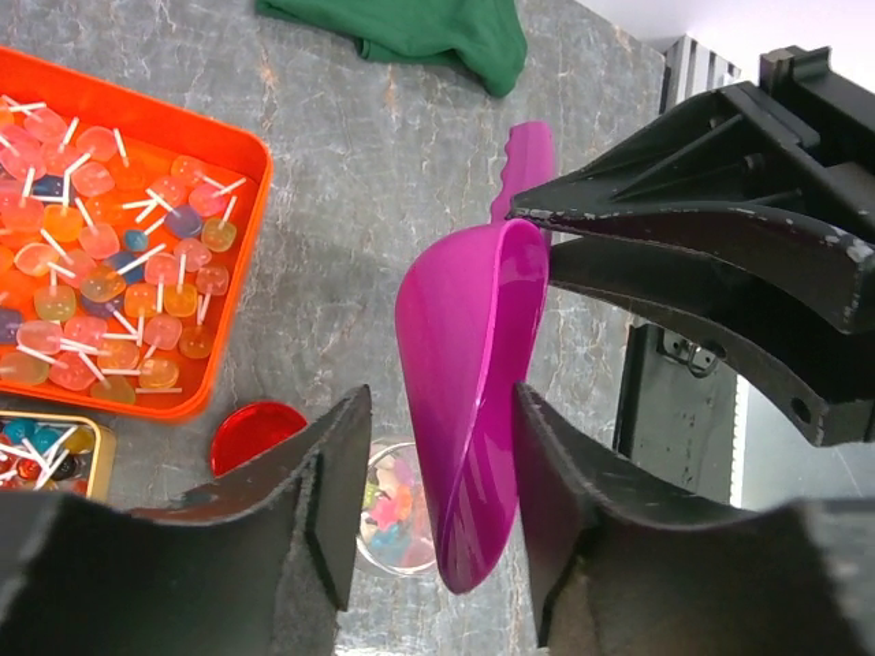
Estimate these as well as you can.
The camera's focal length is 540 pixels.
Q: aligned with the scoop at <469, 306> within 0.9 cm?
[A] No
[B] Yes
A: [A]
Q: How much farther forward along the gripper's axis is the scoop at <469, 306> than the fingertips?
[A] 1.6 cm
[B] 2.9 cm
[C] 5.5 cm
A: [A]
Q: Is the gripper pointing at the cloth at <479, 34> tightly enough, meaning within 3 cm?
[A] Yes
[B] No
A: [B]
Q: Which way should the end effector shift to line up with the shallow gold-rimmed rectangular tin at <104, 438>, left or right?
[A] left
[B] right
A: [A]
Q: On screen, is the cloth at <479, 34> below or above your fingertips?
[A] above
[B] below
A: [A]
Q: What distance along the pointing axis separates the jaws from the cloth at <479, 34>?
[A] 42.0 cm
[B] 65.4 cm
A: [A]
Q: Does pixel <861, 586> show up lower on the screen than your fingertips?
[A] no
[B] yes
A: [B]
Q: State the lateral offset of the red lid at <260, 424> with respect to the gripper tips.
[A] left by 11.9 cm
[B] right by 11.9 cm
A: [A]
